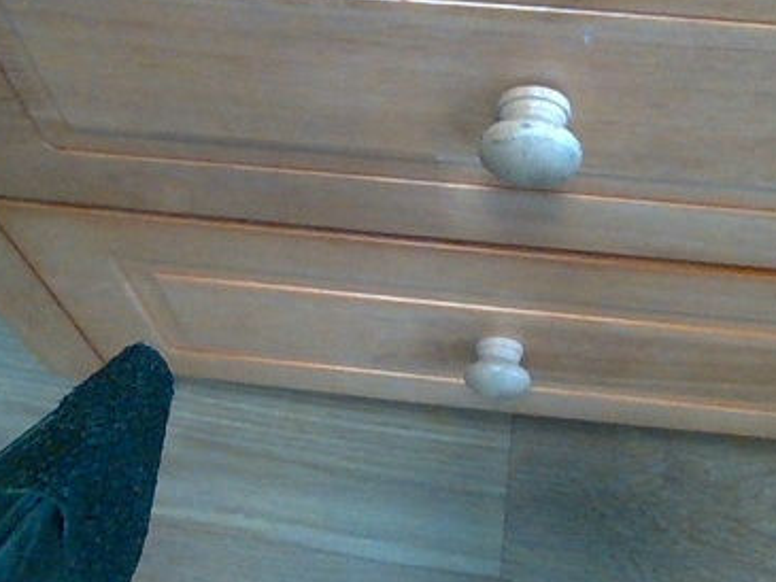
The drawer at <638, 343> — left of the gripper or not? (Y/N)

N.

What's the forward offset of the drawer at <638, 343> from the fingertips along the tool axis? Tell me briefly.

Approx. 17.1cm.

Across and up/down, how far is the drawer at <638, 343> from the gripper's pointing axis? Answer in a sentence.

Shift 7.6cm to the right and 14.2cm down.

